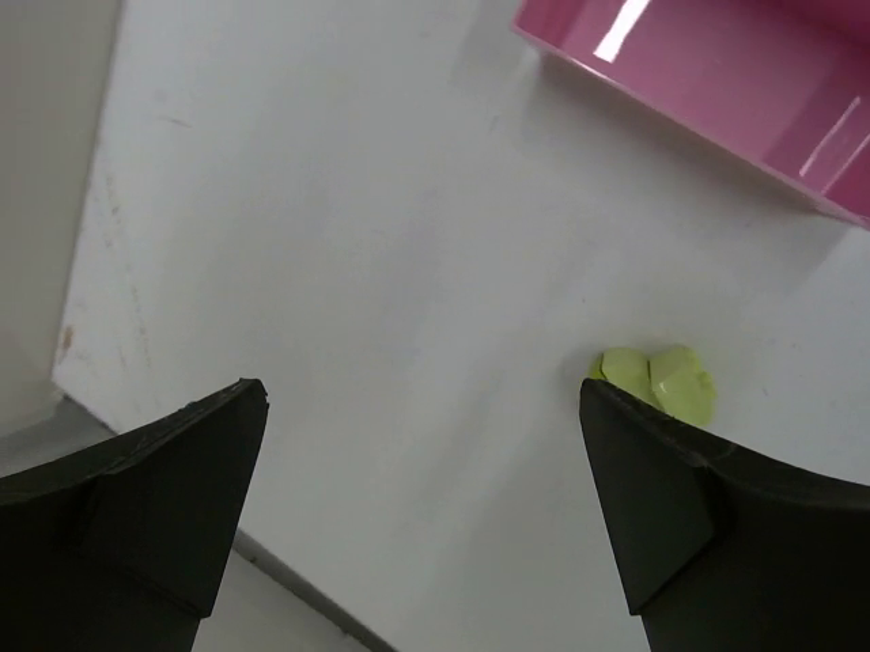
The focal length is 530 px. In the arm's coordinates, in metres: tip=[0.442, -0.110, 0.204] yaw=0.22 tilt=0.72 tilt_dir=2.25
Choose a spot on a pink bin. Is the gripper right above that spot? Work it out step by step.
Pink bin: pixel (766, 78)
Where the gripper would land: (541, 287)
Offset right in the image ~ 0.103 m
Offset up in the image ~ 0.106 m
Image right, in the arm's axes = (cos(yaw), sin(yaw)) = (cos(0.22), sin(0.22)) = (0.976, 0.218)
Image up, in the arm's axes = (-sin(yaw), cos(yaw)) = (-0.218, 0.976)
Move = offset right * image right + offset up * image up = 0.103 * (0.976, 0.218) + 0.106 * (-0.218, 0.976) = (0.077, 0.126) m
New position = tip + move = (0.442, -0.110) + (0.077, 0.126) = (0.519, 0.016) m
Distance to move = sqrt(0.077**2 + 0.126**2) = 0.148 m
Lined up (within 0.02 m)? 0.148 >= 0.02, so no
